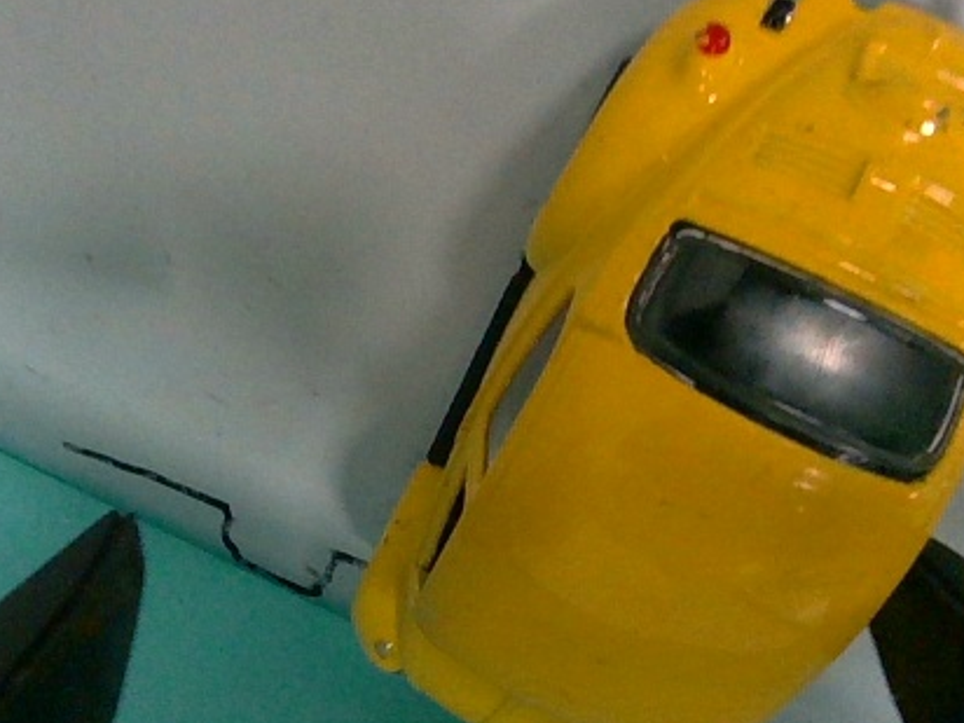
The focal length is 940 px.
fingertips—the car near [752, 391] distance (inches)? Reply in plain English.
The car near [752, 391] is located 1.5 in from the end effector's fingertips.
